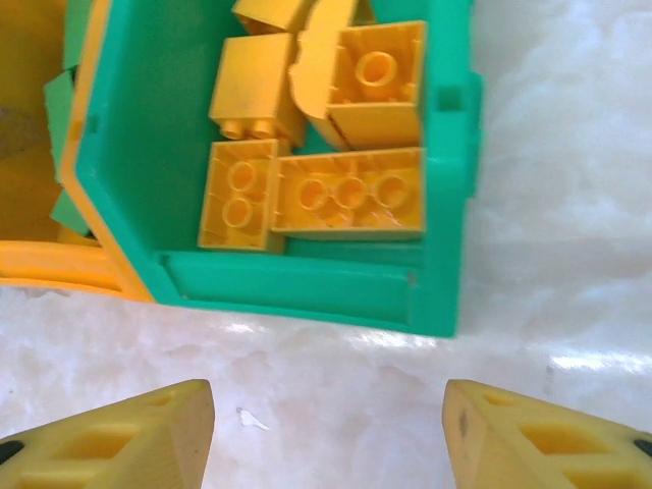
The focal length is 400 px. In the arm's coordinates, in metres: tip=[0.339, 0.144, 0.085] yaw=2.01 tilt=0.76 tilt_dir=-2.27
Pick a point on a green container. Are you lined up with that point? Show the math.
Green container: pixel (307, 285)
Where the gripper would land if lowered straight down: (396, 374)
Gap right in the image ≈ -0.020 m
Gap up in the image ≈ 0.032 m
Image right, in the arm's axes = (cos(yaw), sin(yaw)) = (cos(2.01), sin(2.01)) = (-0.425, 0.905)
Image up, in the arm's axes = (-sin(yaw), cos(yaw)) = (-0.905, -0.425)
Move = gap right · image right + gap up · image up = -0.020 · (-0.425, 0.905) + 0.032 · (-0.905, -0.425) = (-0.020, -0.032) m
Goal = tip + move = (0.339, 0.144) + (-0.020, -0.032) = (0.319, 0.112) m
Length of the move = √((-0.020)² + (-0.032)²) = 0.038 m
Lined up (within 0.02 m)? 0.038 ≥ 0.02, so no
